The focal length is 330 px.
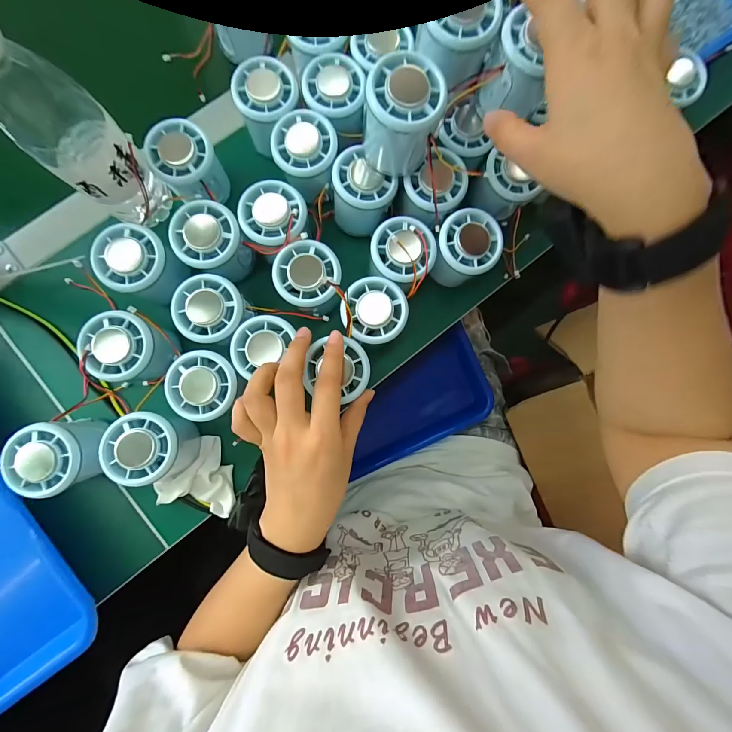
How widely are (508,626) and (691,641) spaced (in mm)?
87

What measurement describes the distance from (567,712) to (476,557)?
10.8cm

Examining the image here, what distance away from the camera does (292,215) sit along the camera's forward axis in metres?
0.274

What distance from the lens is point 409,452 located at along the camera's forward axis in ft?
1.459

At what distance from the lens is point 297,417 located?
0.780ft

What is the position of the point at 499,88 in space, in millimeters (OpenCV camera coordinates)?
(107, -222, 262)

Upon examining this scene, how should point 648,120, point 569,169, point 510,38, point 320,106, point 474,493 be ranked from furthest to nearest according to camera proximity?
point 474,493
point 320,106
point 510,38
point 569,169
point 648,120

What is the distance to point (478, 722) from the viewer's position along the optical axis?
0.164 metres

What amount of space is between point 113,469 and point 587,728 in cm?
32.8

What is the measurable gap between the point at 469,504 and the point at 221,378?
0.312m

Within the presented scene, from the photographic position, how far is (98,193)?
26.5cm

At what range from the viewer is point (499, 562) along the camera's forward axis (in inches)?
9.84

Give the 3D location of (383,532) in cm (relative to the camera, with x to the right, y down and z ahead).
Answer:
(1.9, 17.8, 35.3)

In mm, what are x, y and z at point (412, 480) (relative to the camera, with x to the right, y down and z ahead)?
(60, 148, 428)

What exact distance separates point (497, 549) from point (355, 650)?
130 millimetres

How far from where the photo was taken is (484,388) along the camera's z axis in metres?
0.454

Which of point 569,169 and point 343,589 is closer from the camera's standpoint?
point 569,169

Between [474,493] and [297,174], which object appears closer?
[297,174]

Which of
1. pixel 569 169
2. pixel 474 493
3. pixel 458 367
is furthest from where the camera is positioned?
pixel 458 367

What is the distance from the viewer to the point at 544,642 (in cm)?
18.7

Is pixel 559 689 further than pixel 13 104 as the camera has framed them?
No

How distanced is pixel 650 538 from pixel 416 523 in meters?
0.198

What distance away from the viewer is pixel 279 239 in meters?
0.281
